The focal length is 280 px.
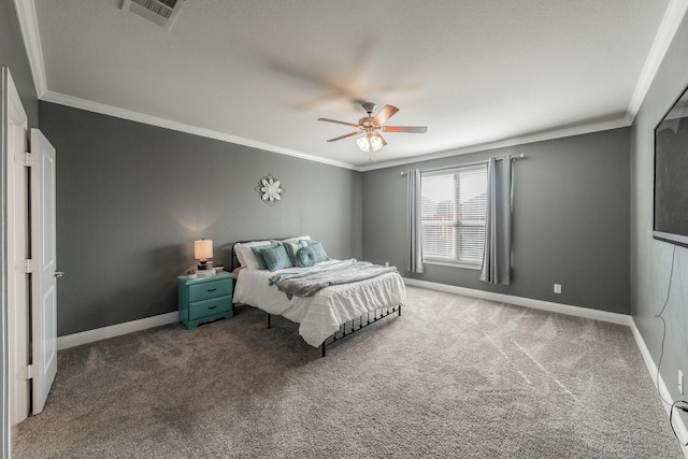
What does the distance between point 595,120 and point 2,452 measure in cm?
577

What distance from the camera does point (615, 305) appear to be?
363cm

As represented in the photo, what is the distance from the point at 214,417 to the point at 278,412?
43cm

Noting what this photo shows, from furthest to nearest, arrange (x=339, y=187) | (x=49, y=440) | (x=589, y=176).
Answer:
(x=339, y=187)
(x=589, y=176)
(x=49, y=440)

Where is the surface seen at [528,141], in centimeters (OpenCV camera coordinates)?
(275, -131, 424)

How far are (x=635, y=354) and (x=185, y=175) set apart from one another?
5461 mm

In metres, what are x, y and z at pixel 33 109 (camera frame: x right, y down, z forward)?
(-2.69, -1.05, 2.47)

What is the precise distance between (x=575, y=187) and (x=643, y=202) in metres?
1.19

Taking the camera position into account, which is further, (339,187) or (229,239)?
(339,187)

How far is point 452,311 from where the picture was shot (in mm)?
4109

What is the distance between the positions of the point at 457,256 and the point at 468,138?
2033 mm

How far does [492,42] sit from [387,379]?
2723mm

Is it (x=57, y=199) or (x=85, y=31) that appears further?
(x=57, y=199)

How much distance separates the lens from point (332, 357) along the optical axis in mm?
2773

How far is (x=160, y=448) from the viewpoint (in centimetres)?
167

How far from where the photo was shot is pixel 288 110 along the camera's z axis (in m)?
3.25

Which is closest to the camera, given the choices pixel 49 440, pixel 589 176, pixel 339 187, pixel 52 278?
pixel 49 440

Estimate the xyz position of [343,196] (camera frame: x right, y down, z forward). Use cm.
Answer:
(-1, -72, 612)

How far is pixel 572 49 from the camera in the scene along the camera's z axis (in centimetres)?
213

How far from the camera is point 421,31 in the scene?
1935 mm

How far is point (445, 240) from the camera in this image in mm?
5266

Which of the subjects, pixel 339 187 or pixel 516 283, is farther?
pixel 339 187

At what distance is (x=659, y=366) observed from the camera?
223cm
